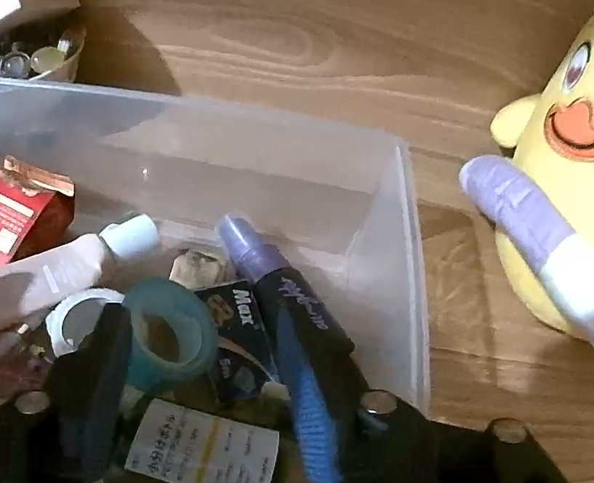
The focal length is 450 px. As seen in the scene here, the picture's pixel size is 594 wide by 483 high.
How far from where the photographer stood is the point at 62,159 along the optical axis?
20.8cm

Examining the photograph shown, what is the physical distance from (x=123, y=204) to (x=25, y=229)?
2.40 inches

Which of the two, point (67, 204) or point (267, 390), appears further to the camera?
point (67, 204)

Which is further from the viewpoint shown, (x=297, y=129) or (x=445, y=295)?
(x=445, y=295)

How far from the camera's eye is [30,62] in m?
0.222

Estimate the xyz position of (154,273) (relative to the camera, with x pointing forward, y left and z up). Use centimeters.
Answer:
(20.7, 6.8, -1.6)

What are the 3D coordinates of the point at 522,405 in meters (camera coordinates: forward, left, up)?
(0.193, -0.115, -0.081)

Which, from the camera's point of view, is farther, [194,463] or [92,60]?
[92,60]

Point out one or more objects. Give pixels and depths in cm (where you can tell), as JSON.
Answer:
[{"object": "green-labelled bottle", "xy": [211, 458], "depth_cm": 11.9}, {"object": "clear plastic bin", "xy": [414, 249]}, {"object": "red box", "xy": [6, 220], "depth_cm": 17.8}, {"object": "white tube", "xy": [65, 269], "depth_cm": 16.7}, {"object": "purple marker", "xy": [268, 269], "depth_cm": 19.0}]

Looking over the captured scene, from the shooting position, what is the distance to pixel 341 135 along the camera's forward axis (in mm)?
185

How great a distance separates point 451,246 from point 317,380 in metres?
0.190

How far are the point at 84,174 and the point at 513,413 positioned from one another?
250mm

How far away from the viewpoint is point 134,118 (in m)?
0.186

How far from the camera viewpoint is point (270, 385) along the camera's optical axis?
0.163 metres

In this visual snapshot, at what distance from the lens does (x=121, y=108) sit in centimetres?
18.2

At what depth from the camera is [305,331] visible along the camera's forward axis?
10.7 cm

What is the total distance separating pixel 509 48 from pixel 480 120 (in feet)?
0.183

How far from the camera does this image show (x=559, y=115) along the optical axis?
18.6 cm
